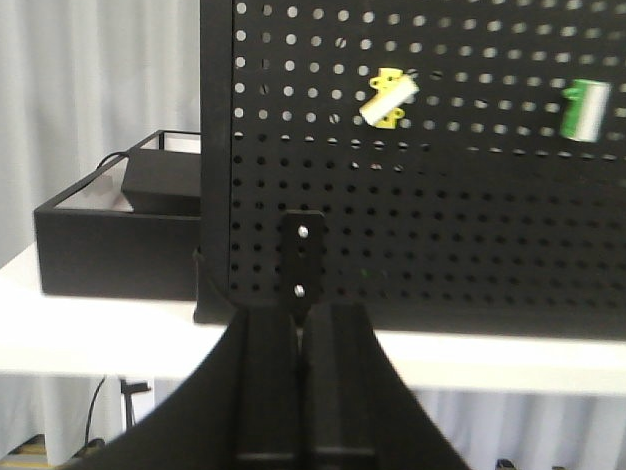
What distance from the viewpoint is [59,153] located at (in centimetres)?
104.5

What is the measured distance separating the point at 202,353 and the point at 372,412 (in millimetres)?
297

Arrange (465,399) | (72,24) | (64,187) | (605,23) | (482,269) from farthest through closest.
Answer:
(465,399) → (64,187) → (72,24) → (482,269) → (605,23)

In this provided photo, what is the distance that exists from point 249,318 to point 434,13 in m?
0.270

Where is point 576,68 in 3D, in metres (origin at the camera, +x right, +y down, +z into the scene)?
(0.171, -0.109, 0.323)

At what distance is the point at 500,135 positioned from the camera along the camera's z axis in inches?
13.16

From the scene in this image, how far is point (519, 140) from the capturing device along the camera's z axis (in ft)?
1.103

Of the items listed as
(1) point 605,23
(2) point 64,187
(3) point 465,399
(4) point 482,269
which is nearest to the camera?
(1) point 605,23

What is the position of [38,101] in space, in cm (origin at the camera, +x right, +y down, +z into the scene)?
(-56.1, -27.3, 98.8)

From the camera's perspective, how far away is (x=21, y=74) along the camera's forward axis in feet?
3.124

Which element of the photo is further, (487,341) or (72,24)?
(72,24)

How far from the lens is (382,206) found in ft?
1.143

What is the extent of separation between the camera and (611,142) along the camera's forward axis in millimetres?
342

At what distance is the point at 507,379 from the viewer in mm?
373

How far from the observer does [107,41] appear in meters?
0.973

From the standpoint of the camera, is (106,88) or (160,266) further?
(106,88)

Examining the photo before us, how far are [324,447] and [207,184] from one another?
0.282m

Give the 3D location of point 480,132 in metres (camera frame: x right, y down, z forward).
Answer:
(0.112, -0.069, 0.333)

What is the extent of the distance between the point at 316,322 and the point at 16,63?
1094mm

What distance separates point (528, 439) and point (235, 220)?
127.8cm

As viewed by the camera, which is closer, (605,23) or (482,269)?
(605,23)

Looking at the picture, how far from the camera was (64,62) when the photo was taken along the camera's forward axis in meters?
0.996

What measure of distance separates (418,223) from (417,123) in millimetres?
71
